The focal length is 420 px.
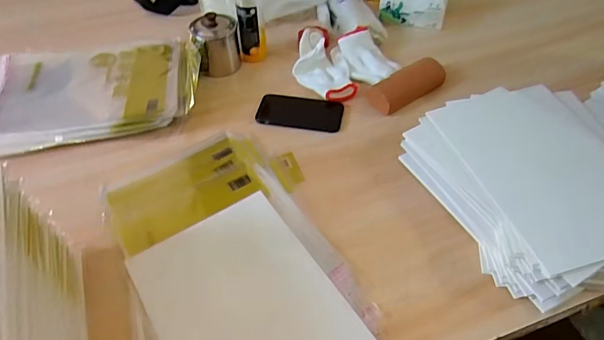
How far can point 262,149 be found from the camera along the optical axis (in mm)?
686

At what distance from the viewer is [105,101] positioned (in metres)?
0.735

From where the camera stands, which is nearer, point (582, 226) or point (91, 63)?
point (582, 226)

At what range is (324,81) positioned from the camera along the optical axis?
79.2 cm

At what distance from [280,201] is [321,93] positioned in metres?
0.245

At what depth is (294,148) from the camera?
0.690m

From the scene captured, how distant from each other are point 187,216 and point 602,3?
1167mm

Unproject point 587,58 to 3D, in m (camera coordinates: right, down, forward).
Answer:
(0.580, -0.227, 0.855)

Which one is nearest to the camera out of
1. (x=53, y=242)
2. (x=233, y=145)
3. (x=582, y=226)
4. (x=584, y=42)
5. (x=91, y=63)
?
(x=53, y=242)

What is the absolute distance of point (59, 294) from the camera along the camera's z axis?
1.517 feet

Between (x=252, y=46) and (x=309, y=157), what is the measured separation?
28.7cm

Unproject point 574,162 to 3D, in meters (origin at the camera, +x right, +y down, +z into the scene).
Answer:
(0.389, -0.011, 0.599)

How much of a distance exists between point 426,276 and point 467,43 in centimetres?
60.6

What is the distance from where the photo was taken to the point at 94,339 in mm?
486

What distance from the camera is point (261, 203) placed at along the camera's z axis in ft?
1.982

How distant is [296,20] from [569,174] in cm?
62.9

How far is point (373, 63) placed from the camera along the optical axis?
0.803 meters

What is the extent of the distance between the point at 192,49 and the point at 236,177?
265 millimetres

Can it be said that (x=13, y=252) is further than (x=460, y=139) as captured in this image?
No

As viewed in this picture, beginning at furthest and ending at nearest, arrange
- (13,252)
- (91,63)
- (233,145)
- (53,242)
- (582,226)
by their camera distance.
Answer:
(91,63)
(233,145)
(582,226)
(53,242)
(13,252)

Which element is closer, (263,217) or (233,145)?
(263,217)

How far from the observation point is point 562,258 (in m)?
0.573

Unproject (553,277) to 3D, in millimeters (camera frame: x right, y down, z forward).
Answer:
(289, 124, 483)
